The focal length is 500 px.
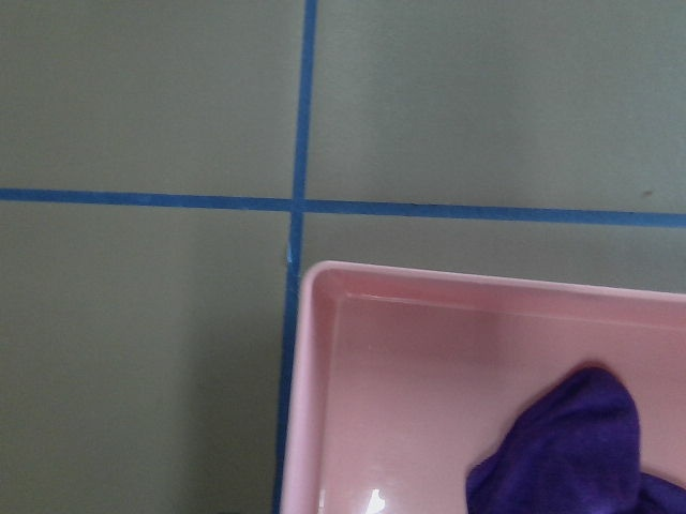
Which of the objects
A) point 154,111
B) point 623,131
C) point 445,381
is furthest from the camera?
point 154,111

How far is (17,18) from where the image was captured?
0.428m

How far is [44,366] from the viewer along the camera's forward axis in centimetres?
38.0

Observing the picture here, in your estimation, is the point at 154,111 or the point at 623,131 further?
the point at 154,111

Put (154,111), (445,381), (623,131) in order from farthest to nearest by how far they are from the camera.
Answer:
(154,111), (623,131), (445,381)

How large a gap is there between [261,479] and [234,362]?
3.36 inches

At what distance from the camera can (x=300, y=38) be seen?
1.335ft

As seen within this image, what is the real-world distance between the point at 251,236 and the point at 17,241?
19.0 centimetres

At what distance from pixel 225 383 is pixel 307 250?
11.7 cm

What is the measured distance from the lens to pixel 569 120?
0.381 m

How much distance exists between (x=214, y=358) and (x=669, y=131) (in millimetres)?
384

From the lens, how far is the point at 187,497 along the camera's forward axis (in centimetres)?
35.8

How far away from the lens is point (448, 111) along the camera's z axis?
0.389m

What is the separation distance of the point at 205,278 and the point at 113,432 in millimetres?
132

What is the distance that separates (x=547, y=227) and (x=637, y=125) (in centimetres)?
10.6

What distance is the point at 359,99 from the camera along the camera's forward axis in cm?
39.5

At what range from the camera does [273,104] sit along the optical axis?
400 mm

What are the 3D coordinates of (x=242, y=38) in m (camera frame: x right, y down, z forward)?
(-0.084, -0.180, 0.410)

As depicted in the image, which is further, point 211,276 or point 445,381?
point 211,276

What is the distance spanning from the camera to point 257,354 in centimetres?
37.0

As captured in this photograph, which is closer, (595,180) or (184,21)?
(595,180)

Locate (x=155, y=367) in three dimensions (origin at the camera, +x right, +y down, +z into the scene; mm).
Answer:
(-142, 85, 374)

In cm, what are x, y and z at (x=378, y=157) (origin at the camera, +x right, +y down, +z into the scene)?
(2.7, -7.6, 38.7)
